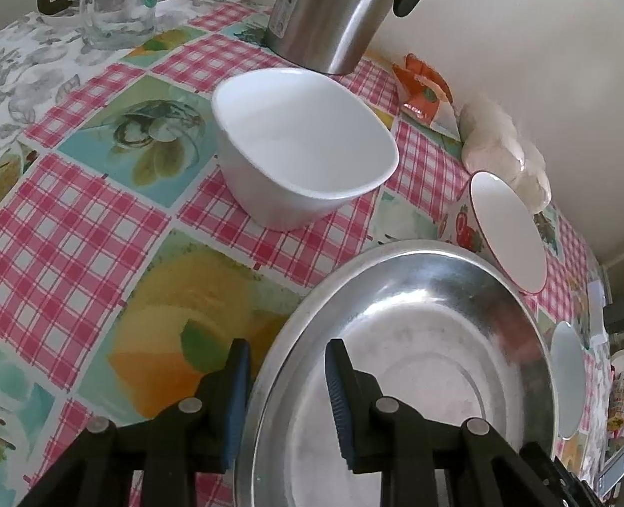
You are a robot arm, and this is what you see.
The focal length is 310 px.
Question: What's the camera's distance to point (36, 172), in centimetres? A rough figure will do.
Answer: 15 centimetres

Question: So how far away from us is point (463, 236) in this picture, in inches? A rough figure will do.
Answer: 8 inches

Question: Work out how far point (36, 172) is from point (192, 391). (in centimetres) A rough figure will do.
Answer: 19 centimetres

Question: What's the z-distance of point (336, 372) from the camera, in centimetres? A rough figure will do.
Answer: 10 centimetres

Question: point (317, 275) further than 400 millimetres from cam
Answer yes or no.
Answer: no

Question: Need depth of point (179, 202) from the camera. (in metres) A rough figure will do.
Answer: 0.18 metres

